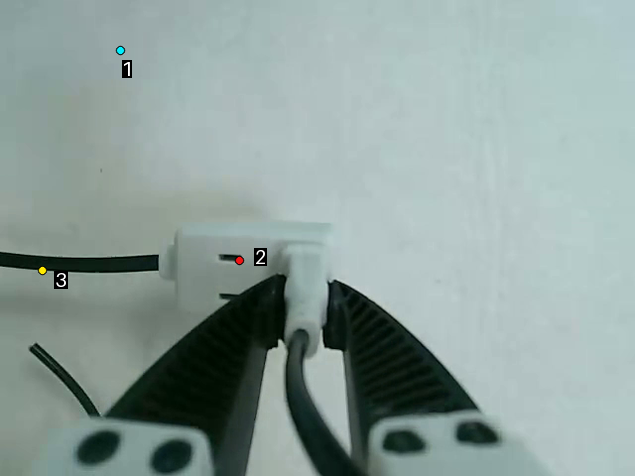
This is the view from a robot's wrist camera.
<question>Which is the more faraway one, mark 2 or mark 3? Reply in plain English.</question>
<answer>Ranking mark 2 and mark 3 by depth, the farther comes out as mark 3.</answer>
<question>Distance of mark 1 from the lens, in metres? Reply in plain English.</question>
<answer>The range from the camera to mark 1 is 0.216 meters.</answer>
